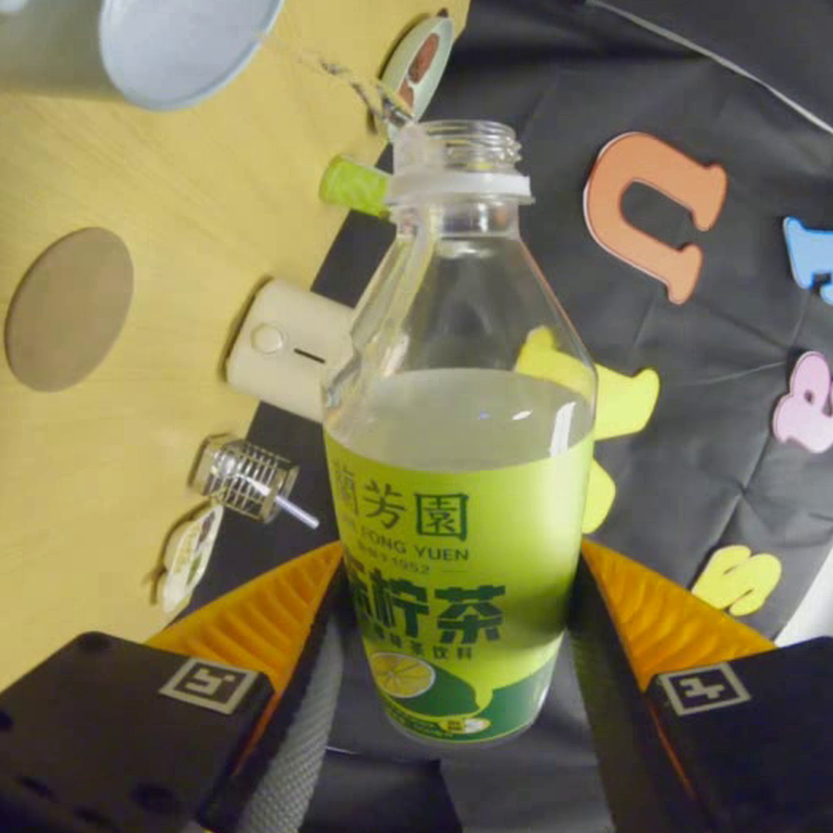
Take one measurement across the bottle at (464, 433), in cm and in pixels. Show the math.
Real span ~ 5.3 cm
Opposite edges: (325, 433), (592, 433)
Span in pixels = 592 - 325 = 267 px
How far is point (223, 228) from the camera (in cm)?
43.9
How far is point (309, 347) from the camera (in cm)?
52.0
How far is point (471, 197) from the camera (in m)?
0.100
